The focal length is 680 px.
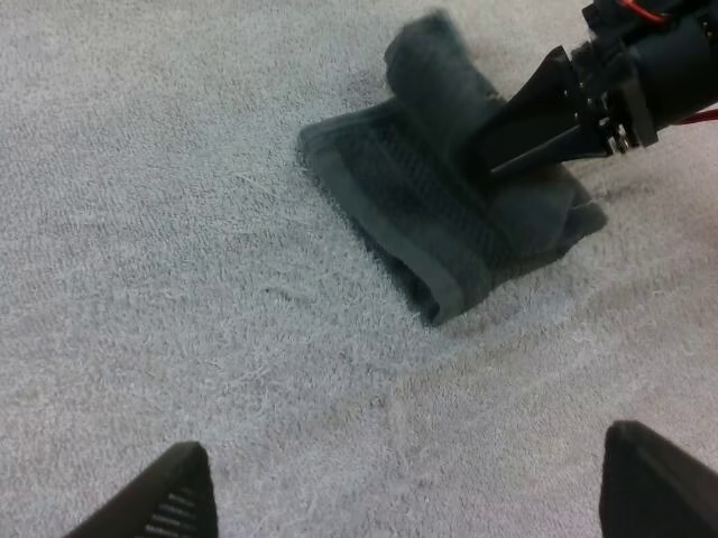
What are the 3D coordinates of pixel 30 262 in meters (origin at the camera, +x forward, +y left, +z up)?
(0.283, 0.141, 0.008)

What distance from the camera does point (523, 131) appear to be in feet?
1.032

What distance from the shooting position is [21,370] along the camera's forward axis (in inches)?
10.38

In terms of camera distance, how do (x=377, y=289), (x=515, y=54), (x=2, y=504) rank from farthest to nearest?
(x=515, y=54) → (x=377, y=289) → (x=2, y=504)

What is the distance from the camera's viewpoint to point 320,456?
29.2 cm

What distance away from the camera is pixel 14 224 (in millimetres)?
288

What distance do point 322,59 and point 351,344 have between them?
17.8cm

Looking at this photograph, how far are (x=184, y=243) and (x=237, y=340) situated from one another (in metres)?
0.052

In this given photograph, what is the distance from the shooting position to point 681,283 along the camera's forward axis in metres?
0.429

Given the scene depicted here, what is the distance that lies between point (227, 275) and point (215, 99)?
4.06 inches

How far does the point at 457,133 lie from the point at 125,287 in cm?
17.3

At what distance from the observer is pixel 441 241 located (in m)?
0.351

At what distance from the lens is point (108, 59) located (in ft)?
1.125

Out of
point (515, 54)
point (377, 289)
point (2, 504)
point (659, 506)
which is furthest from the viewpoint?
point (515, 54)

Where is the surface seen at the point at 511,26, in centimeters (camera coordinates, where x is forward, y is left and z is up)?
(48.4, -9.6, 18.0)

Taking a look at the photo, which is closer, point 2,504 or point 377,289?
point 2,504

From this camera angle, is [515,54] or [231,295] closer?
[231,295]

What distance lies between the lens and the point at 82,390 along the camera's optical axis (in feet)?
0.881

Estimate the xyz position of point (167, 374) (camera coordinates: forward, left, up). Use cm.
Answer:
(28.4, 8.5, -3.9)

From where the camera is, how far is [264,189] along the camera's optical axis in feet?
1.126

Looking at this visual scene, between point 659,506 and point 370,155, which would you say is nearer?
point 659,506

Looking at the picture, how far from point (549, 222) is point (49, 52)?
25.9 centimetres

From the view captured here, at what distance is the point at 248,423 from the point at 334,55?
228 mm
